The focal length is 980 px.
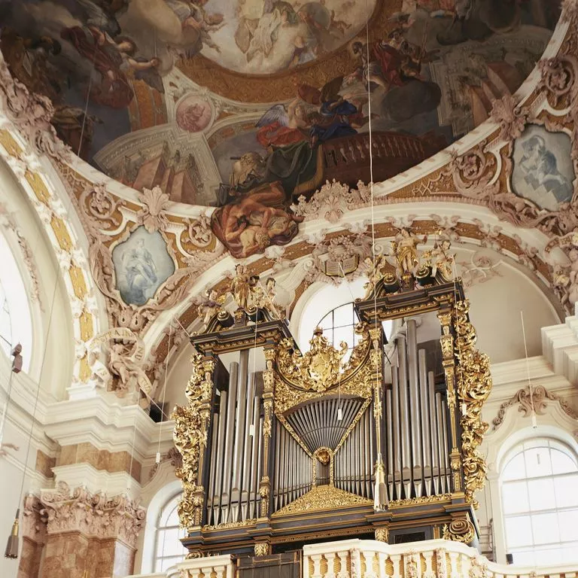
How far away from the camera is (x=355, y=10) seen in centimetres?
1778

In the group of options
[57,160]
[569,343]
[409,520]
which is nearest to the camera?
[409,520]

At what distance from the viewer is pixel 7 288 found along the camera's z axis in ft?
55.7

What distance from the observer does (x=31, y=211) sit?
57.8 feet

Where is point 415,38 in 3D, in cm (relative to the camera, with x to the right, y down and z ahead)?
(226, -447, 1748)

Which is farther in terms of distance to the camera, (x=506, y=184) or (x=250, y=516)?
(x=506, y=184)

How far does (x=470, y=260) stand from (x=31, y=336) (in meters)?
7.83

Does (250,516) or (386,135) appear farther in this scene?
(386,135)

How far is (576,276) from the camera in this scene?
1540 cm

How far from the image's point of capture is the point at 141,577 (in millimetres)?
13969

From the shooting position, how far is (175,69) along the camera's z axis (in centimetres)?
1836

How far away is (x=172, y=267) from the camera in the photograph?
60.7 feet

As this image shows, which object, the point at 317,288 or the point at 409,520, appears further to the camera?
the point at 317,288

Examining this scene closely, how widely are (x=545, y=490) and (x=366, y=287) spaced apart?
161 inches

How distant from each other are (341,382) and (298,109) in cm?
657

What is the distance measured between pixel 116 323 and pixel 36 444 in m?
2.72

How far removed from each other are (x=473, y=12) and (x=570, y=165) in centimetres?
318

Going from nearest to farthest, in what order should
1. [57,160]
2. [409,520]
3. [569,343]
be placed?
1. [409,520]
2. [569,343]
3. [57,160]

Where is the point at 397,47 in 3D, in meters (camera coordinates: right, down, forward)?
(1.96, -4.36, 17.69)

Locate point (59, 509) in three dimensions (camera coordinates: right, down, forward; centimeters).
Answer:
(-364, 351, 1555)

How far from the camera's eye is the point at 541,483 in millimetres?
14898

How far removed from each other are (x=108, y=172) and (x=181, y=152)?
1.45 metres

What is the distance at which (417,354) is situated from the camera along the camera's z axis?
14.0m
